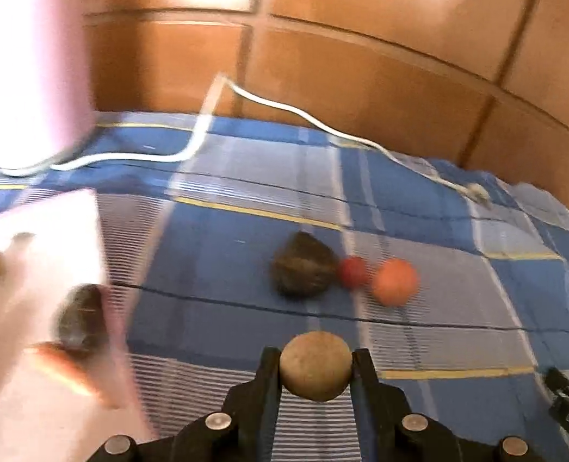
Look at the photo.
<question>Estimate the distance from the camera to the small red fruit at column 352, row 270. (Unit: cm) Answer in JSON.</question>
<answer>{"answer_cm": 25.3}</answer>
<question>Give me the range from the camera to the spot at pixel column 44, row 156. (Unit: cm) Answer in JSON.</question>
<answer>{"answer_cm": 30.4}</answer>
<question>what depth is the blue checked bedspread at column 452, row 342 at
(Unit: cm) Answer in JSON.</question>
<answer>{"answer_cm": 23.6}</answer>
<question>What's the as-the-crow-flies distance from the orange at column 394, row 282 to the blue checked bedspread at column 452, row 342 in cm? Answer in JSON.</question>
<answer>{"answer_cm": 7.5}</answer>
<question>I'd like to know which is nearer the camera: the orange at column 394, row 282 or the small round fruit at column 316, row 366. Answer in JSON.</question>
<answer>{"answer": "small round fruit"}</answer>
